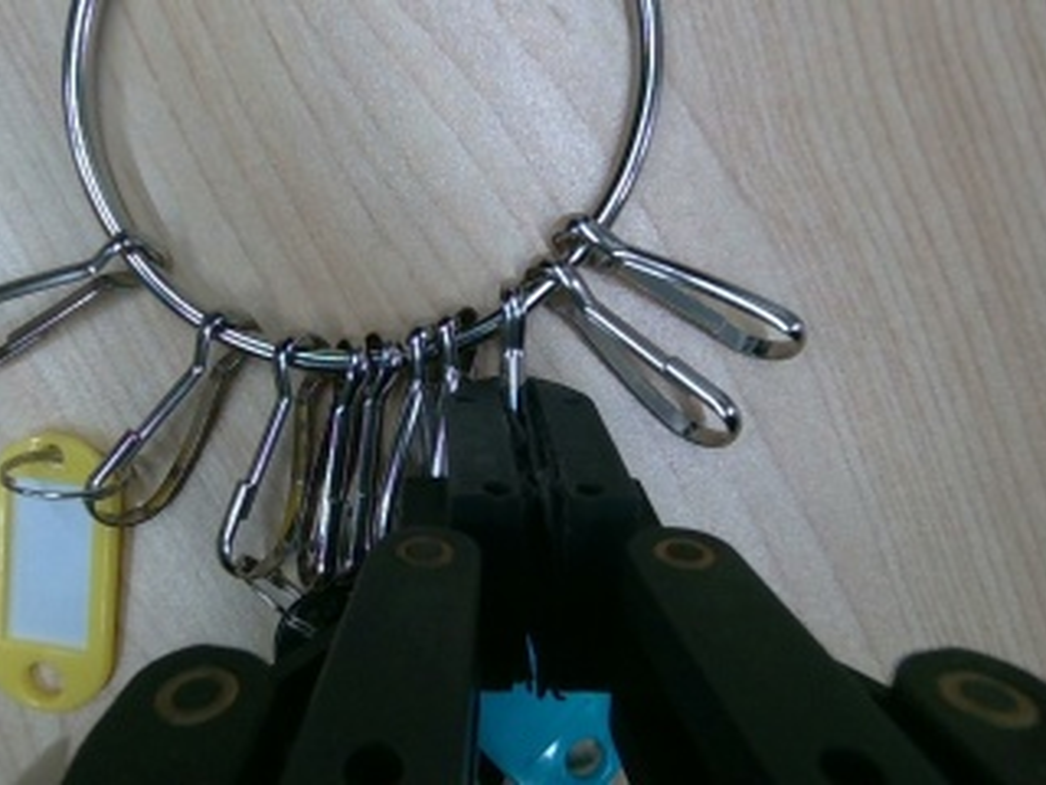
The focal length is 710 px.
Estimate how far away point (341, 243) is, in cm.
10.8
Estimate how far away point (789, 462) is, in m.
0.11
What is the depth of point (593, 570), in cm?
7.7
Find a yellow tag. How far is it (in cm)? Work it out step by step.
Pixel: (53, 574)
Edges: (48, 711), (56, 433)
Span in the image = sqrt((56 - 48)**2 + (711 - 433)**2) = 278 px
Actual span ~ 4.7 cm
Depth = focal length * actual span / span in the image = 710 * 4.7 / 278 = 12.0 cm
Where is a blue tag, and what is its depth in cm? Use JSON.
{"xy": [540, 734], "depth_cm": 9.7}
